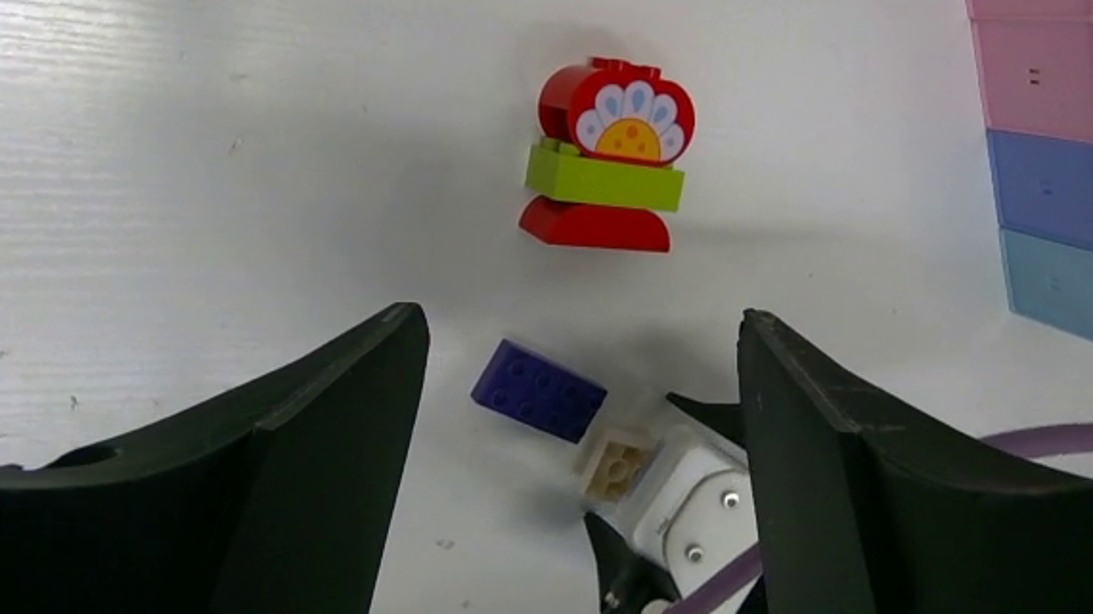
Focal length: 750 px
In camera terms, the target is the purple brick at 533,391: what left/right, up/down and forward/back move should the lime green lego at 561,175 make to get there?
16 millimetres to the left, 99 millimetres down, 45 millimetres forward
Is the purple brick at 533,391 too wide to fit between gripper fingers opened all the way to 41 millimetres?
no
